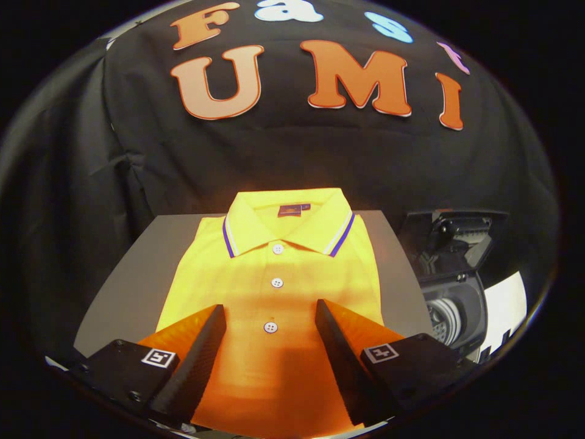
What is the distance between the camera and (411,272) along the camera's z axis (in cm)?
20.0

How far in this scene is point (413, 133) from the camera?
0.557 metres

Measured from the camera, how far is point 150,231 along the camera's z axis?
0.292 m

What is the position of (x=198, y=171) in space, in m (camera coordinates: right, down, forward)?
(-0.347, -0.210, 0.658)

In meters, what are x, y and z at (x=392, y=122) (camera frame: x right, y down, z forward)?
(0.362, -0.388, 0.539)

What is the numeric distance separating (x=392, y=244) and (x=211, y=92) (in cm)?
67.7

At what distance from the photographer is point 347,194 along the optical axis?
2.381 ft

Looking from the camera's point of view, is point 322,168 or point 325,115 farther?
point 322,168

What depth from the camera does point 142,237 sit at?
27.5cm

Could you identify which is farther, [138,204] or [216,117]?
[138,204]

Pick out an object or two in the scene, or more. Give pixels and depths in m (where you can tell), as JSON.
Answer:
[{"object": "grey table", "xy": [131, 292], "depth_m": 0.171}, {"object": "folded yellow shirt", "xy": [271, 286]}, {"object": "open washing machine", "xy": [451, 305]}]

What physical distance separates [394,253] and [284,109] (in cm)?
55.4

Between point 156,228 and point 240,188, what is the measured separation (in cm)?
44.2

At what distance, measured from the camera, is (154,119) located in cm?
48.9

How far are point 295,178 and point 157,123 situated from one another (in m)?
0.580

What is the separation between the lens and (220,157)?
627 millimetres

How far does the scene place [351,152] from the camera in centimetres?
62.1
